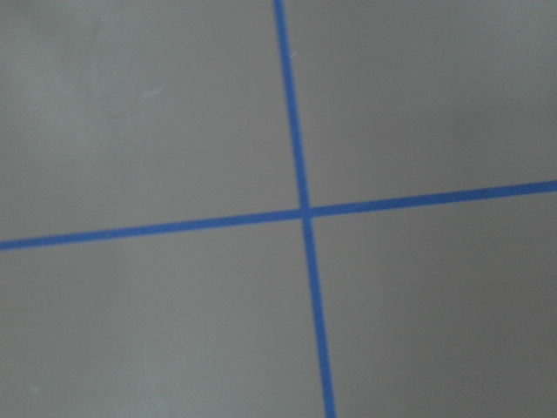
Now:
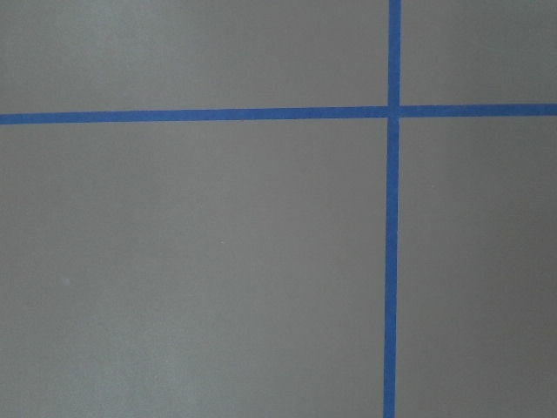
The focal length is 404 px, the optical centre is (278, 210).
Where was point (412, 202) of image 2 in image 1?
[332, 290]
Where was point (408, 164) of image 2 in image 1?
[324, 257]
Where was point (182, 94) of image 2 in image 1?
[123, 213]
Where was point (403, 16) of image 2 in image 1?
[303, 131]
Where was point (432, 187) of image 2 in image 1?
[347, 275]
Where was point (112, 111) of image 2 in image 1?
[64, 234]
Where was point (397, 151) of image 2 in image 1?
[313, 247]
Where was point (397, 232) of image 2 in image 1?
[322, 318]
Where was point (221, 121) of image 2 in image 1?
[159, 234]
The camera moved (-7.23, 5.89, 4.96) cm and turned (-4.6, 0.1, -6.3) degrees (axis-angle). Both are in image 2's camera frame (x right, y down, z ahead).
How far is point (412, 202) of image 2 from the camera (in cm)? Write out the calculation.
Same point in image 1: (332, 290)
Lens distortion: small
Without the rotation = (332, 290) rotated by (4.6, -0.1, 6.3) degrees = (323, 262)
Shift in x = 323 - 412 = -89 px
Pixels from centre = 323 - 278 = 45 px
Depth = (focal length * move right - pixels from centre * move ahead) / shift = (404 * (-7.23) - 45 * 4.96) / (-89) = (-2920.92 - 223.2) / (-89) = -3144.12 / (-89) = 35.3 cm
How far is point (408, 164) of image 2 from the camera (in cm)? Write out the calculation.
Same point in image 1: (324, 257)
Lens distortion: small
Without the rotation = (324, 257) rotated by (4.6, -0.1, 6.3) degrees = (319, 229)
Shift in x = 319 - 408 = -89 px
Pixels from centre = 319 - 278 = 41 px
Depth = (focal length * move right - pixels from centre * move ahead) / shift = (404 * (-7.23) - 41 * 4.96) / (-89) = (-2920.92 - 203.36) / (-89) = -3124.28 / (-89) = 35.1 cm
